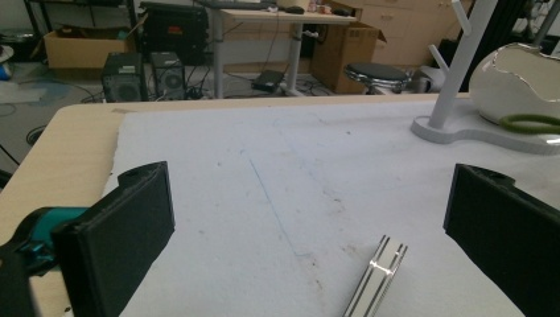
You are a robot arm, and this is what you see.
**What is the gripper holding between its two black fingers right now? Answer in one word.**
Nothing

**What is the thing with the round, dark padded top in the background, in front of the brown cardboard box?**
A stool

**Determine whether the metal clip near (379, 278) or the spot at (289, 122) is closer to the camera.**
The metal clip near (379, 278)

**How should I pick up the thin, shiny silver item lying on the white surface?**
Close the fingers gently across its narrow sides and lift it straight up.

